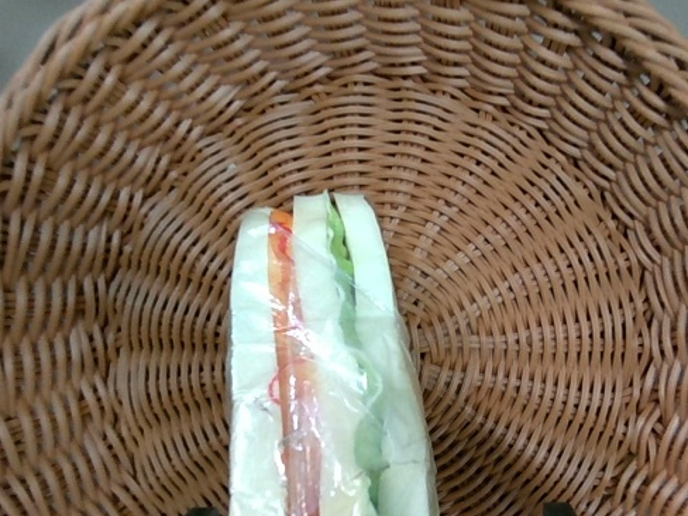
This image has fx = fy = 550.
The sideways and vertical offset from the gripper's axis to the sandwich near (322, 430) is 0.5 inches to the left and 1.1 inches up.
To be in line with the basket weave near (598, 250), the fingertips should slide 3.3 inches to the right.
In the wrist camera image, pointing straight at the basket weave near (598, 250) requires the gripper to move up.
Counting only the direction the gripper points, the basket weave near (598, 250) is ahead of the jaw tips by 2.6 inches.
